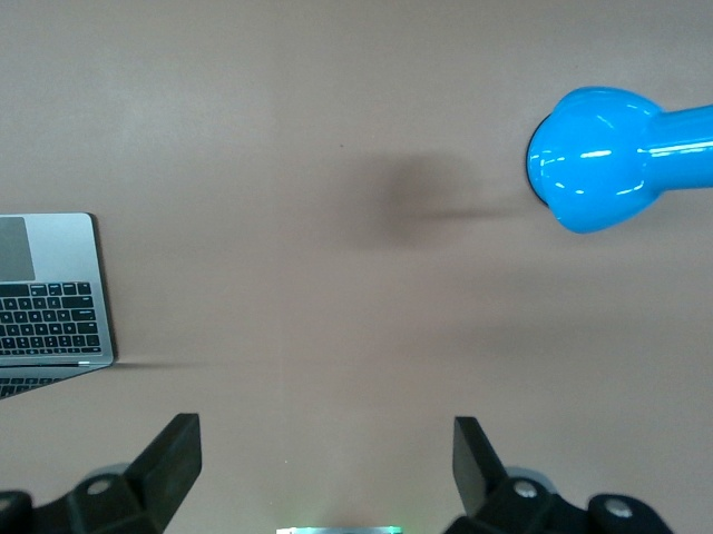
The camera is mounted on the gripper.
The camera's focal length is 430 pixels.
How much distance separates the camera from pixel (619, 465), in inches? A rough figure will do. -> 26 inches
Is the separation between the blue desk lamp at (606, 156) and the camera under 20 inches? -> yes
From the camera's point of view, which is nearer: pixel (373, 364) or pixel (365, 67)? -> pixel (365, 67)
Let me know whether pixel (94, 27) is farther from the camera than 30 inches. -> no
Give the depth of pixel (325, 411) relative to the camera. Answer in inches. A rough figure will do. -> 25 inches
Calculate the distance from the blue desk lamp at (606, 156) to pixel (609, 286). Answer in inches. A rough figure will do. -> 14 inches
